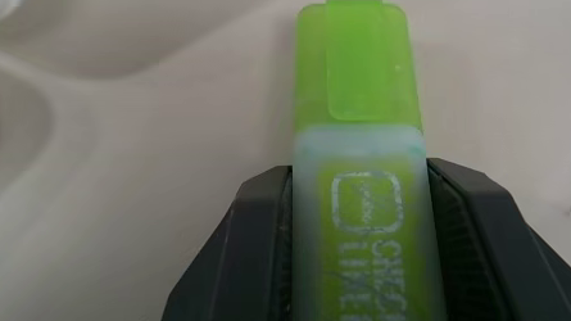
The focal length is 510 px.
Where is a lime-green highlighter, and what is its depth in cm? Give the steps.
Position in the image: (359, 164)
Opposite edges: (294, 228), (434, 228)
Size in pixels = 434 - 294 = 140 px
Actual size ≈ 2.2 cm
Depth = focal length · actual size / size in pixels = 510 · 2.2 / 140 = 8.0 cm
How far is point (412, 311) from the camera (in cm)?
7.3
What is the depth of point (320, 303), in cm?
7.4
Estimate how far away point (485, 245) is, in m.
0.06
